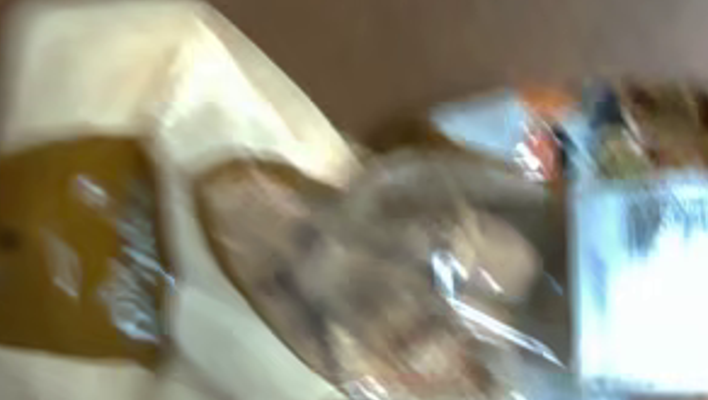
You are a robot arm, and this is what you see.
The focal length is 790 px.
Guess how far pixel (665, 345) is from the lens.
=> 0.183 m.
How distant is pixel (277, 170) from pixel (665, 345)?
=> 0.100 m.
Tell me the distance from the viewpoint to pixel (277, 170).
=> 0.198 m.
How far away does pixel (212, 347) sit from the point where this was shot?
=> 0.212 m.
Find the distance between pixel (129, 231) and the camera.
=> 0.206 m.
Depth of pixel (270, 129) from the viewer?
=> 0.197 m.
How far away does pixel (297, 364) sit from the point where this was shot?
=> 0.207 m.
